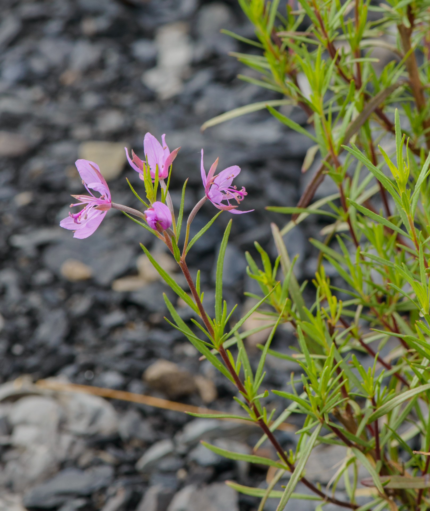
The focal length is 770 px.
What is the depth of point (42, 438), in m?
0.44
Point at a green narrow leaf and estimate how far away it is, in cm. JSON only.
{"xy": [220, 275], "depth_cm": 25.8}
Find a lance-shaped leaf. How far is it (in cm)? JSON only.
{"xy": [243, 111], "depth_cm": 34.5}
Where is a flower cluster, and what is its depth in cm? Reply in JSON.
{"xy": [156, 208], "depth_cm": 23.8}
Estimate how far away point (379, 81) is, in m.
0.32
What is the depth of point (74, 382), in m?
0.48
